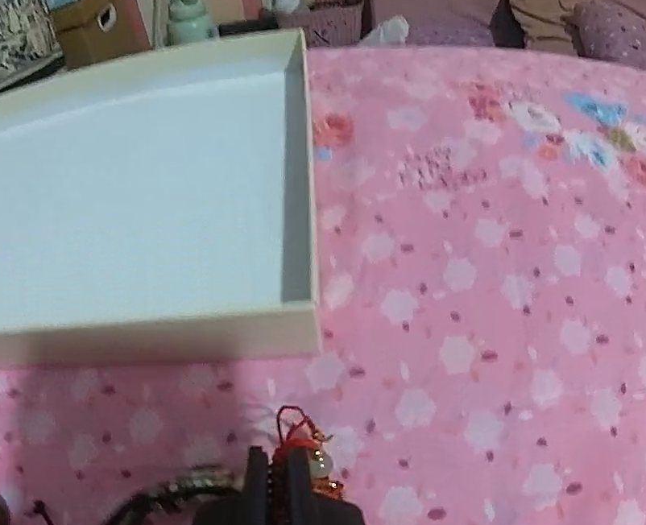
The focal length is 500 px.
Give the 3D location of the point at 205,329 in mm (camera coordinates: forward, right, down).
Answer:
(179, -43, 25)

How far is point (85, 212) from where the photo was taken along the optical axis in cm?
26.7

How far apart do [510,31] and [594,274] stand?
914mm

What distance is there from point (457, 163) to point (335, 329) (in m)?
0.117

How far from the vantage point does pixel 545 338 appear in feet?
0.616

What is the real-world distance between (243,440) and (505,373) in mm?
104

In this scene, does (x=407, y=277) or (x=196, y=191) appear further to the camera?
(x=196, y=191)

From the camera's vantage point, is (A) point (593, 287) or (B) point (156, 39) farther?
(B) point (156, 39)

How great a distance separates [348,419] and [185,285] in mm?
101

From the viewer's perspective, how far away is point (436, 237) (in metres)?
0.225

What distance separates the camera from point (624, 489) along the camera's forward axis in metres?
0.145

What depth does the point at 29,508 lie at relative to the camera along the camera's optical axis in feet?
0.512

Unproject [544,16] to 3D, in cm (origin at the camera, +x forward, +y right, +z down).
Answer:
(86.9, 46.3, -52.1)

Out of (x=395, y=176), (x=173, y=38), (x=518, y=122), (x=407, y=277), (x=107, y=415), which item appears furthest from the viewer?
(x=173, y=38)

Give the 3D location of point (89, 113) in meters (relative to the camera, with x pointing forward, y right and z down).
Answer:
(0.344, -0.177, -0.122)

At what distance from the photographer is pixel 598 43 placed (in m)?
0.734

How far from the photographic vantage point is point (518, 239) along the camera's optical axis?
0.721ft

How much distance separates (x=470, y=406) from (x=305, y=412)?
0.205 feet

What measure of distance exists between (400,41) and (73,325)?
91.2 cm

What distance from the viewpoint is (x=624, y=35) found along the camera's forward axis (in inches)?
27.43

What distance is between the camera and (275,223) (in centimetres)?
24.7

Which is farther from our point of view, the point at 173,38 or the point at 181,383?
the point at 173,38

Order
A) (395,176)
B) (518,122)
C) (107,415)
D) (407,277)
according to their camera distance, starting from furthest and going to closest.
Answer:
1. (518,122)
2. (395,176)
3. (407,277)
4. (107,415)
